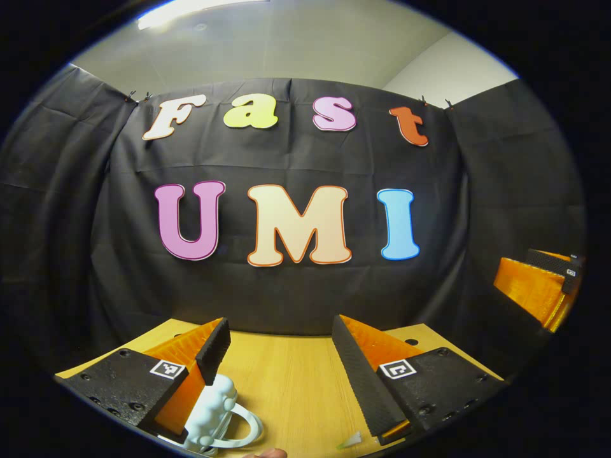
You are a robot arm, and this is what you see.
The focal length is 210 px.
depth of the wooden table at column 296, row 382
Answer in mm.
About 403 mm.
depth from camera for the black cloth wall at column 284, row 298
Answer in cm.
About 67.5 cm.
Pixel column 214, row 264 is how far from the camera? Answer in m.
About 0.651 m.
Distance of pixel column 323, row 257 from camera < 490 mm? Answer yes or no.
No.
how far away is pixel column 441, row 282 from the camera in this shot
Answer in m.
About 0.685 m.
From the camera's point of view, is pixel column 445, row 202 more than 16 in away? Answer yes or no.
Yes.
